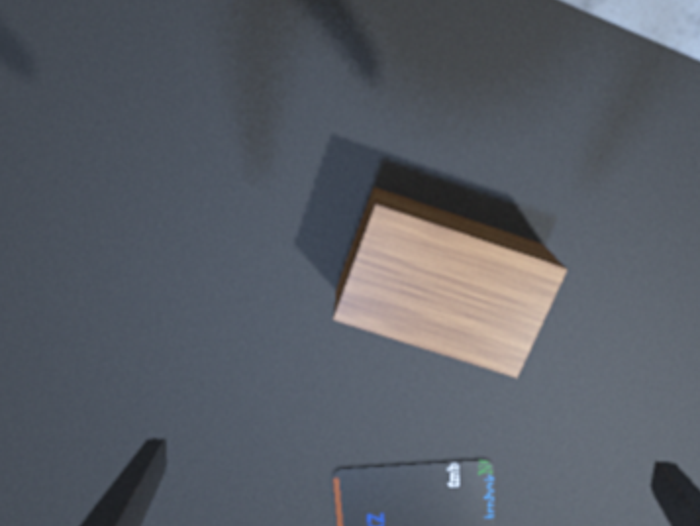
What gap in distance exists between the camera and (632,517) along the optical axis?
0.225 metres

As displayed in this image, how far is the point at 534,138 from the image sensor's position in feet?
0.587

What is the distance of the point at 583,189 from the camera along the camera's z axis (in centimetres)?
18.4

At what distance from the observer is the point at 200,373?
8.12 inches

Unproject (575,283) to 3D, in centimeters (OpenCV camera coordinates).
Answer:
(7.0, 0.6, 19.5)

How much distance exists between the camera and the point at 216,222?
0.189m

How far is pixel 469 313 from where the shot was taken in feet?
0.576

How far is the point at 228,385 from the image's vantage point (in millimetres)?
208

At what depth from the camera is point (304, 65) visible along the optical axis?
17.2 centimetres
